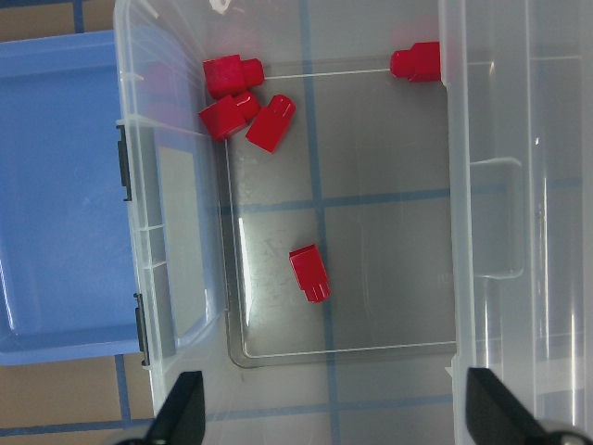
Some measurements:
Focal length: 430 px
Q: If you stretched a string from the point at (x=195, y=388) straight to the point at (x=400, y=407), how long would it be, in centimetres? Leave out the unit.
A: 41.8
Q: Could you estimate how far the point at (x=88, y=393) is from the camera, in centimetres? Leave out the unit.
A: 48.9
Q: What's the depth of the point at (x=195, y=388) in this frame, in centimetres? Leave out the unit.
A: 13.5
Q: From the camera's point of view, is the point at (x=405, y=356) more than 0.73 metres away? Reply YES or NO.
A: NO.
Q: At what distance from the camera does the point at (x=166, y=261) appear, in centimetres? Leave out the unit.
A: 32.9
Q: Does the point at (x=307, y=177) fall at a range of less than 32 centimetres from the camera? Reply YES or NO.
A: NO.
